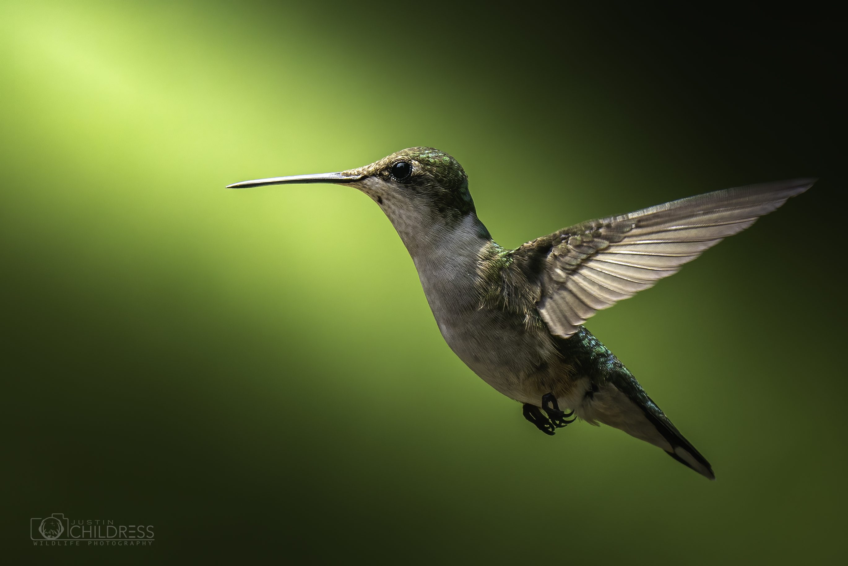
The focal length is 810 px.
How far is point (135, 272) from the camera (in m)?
0.168
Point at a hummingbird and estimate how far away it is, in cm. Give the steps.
Location: (545, 287)
Edges: (227, 186), (711, 466)
Apparent size = sqrt((711 - 227)^2 + (466 - 186)^2) = 559 px
Real size ≈ 7.9 cm
Depth = focal length * real size / apparent size = 810 * 7.9 / 559 = 11.4 cm
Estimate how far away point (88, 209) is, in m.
0.163
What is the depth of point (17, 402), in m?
0.155
